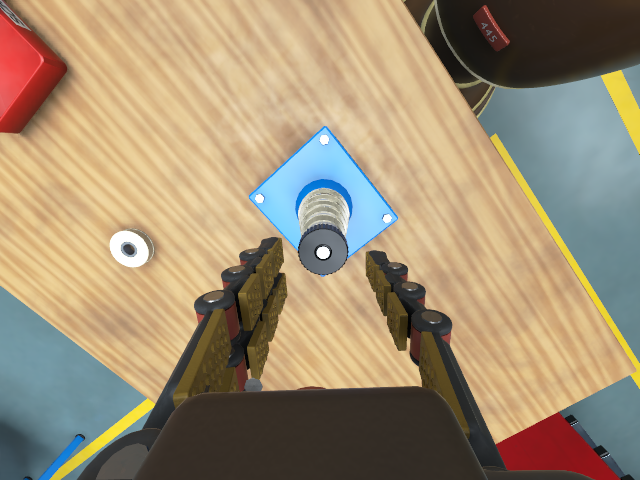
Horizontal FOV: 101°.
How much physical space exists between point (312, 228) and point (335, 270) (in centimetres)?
3.8

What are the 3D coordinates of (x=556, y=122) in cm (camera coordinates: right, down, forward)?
(100.9, -50.2, 113.7)

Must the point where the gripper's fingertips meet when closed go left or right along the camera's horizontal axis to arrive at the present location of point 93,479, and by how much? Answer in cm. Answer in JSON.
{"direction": "left", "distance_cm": 4.1}

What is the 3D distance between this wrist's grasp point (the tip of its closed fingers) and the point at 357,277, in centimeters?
27.9

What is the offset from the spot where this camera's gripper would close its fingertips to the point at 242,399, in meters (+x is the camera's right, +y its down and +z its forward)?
(-0.012, -0.006, -0.137)

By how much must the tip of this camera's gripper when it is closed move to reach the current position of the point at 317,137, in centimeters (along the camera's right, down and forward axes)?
(-0.7, -16.3, 19.5)

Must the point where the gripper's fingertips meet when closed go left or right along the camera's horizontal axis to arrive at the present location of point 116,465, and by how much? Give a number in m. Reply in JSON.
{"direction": "left", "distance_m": 0.038}

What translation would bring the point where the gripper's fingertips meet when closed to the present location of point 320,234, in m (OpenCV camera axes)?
(-0.003, -0.028, 0.036)

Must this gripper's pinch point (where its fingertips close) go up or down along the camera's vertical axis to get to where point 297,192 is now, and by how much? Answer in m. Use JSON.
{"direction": "up", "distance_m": 0.092}

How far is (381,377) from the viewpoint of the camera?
0.496 meters

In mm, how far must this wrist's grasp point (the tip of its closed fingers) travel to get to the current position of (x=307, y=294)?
290

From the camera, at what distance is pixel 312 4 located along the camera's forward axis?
1.082 ft

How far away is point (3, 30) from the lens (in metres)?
0.340

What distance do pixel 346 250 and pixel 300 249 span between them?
0.117ft

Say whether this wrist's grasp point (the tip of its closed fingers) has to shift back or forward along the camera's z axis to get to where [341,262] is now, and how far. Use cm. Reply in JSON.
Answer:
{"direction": "forward", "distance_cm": 4.2}

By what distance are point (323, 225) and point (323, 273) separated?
0.038m

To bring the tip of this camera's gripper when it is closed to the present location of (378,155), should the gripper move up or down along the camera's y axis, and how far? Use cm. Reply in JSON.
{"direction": "up", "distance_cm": 14.4}

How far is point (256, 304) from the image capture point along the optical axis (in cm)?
11.7

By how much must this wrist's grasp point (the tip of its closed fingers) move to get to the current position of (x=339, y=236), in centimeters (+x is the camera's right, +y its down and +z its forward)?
(1.2, -2.6, 3.6)

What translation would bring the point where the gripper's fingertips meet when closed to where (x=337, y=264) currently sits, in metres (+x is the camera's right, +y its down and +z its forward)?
(0.011, -0.004, 0.043)
